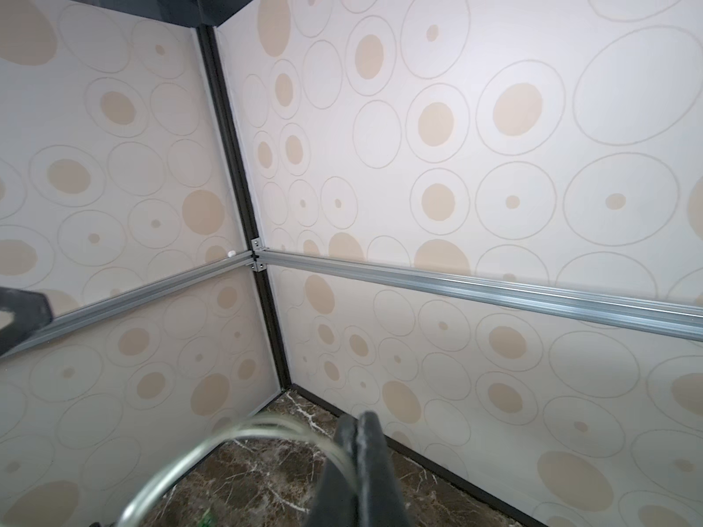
Question: Need to know the nearer one: the point at [63, 277] or the point at [237, 76].
Answer: The point at [63, 277] is in front.

Question: Depth to the point at [439, 360], please. In cm, please.
Answer: About 59.7 centimeters from the camera.

Question: Find the depth of the point at [77, 52]. In cm, please.
Answer: 54.8 centimeters.

Question: Between the point at [174, 113] and the point at [46, 85], which is at greater depth?
Answer: Probably the point at [174, 113].

Question: What distance is the point at [429, 475] from the camera at? In cm, please.
Answer: The point at [429, 475] sits about 63.2 centimeters away.

